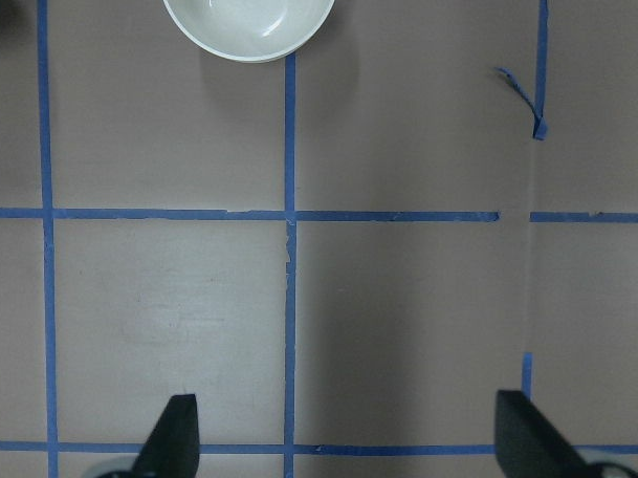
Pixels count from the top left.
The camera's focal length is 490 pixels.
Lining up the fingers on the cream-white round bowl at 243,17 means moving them 7.4 centimeters left and 22.3 centimeters up.
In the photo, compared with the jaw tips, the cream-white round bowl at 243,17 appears higher.
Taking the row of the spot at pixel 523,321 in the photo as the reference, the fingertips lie below it.
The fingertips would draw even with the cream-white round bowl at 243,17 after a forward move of 33.0 centimeters.
